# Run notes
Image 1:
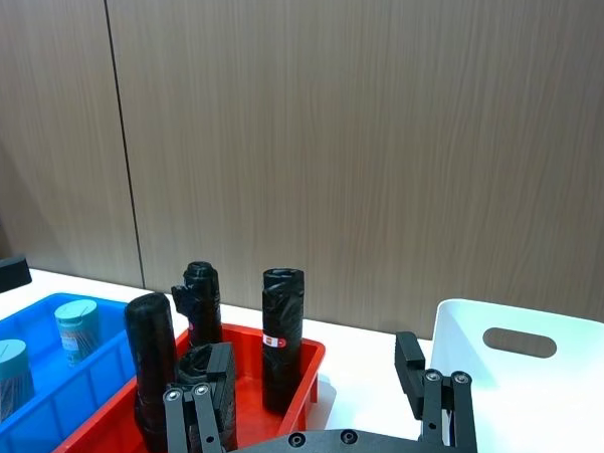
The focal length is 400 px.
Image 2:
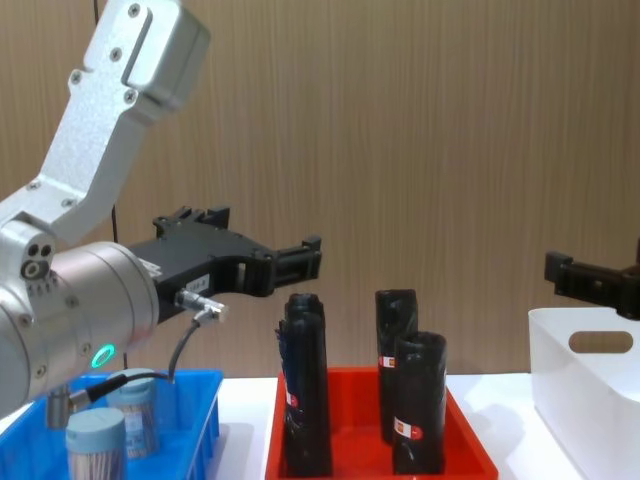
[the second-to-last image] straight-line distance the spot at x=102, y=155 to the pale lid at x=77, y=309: 29.9 cm
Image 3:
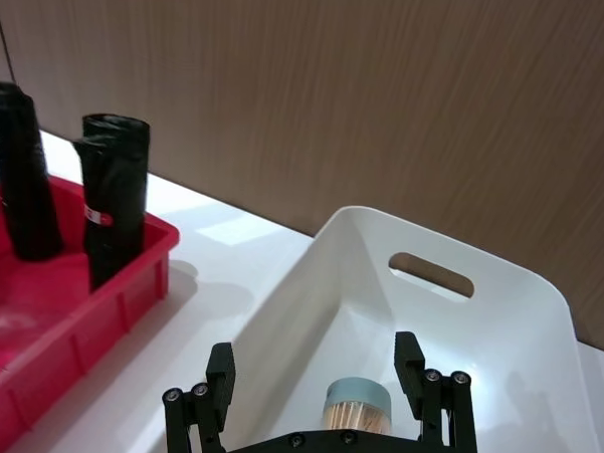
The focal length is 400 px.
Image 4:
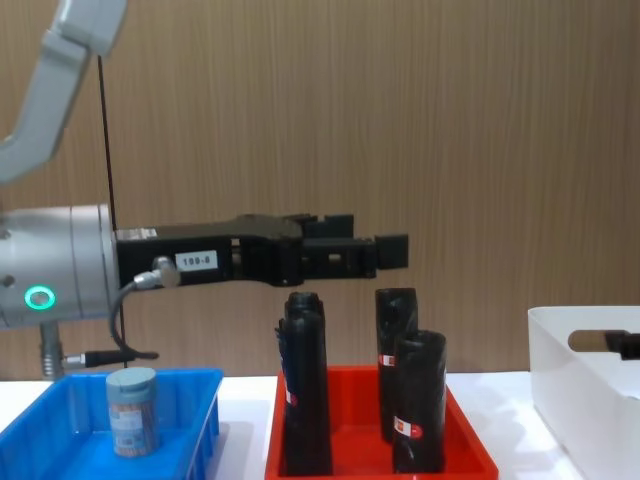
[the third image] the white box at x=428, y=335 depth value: 38.4 cm
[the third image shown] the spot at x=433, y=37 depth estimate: 34.4 cm
